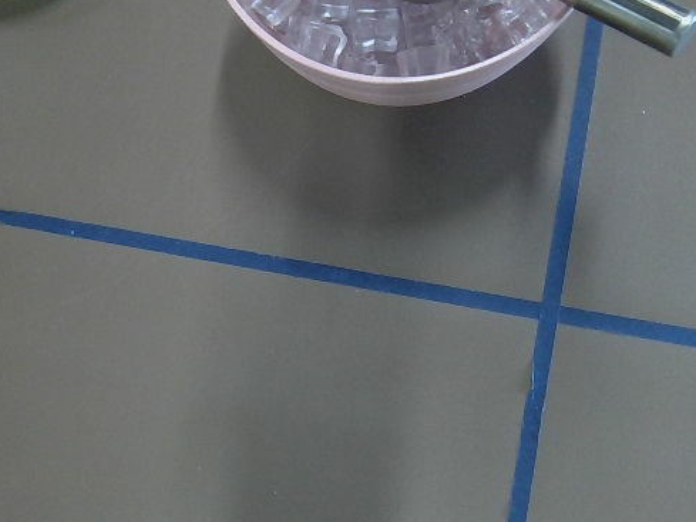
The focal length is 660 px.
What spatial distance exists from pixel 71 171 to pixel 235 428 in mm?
191

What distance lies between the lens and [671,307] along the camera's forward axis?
367 mm

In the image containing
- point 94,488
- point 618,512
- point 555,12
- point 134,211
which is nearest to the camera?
point 555,12

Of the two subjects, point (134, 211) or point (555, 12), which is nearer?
point (555, 12)

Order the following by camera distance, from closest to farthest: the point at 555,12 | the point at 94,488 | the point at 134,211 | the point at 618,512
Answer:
1. the point at 555,12
2. the point at 618,512
3. the point at 94,488
4. the point at 134,211

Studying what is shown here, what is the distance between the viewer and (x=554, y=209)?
38.2 cm

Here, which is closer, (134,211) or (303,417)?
(303,417)

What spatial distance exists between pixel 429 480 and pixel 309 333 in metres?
0.105

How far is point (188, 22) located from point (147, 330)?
198 mm

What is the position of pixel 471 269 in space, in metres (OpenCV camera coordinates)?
(0.071, 0.005, 0.379)

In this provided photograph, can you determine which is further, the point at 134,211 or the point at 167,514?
the point at 134,211

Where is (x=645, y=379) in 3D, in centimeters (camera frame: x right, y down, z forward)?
(16.2, 6.5, 36.1)

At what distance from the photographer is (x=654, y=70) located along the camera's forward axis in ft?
1.288

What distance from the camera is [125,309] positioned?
39.2 centimetres

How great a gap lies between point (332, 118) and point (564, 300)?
17.3cm

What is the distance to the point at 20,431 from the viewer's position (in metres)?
0.383

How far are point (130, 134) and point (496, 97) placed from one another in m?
0.226

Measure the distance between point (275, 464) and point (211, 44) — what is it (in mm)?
261

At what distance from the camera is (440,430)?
36.4 centimetres

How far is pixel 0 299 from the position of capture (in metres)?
0.400

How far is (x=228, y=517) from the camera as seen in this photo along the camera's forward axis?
365 millimetres

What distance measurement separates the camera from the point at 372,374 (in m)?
0.373

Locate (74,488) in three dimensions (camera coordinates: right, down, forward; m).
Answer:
(-0.159, 0.132, 0.374)
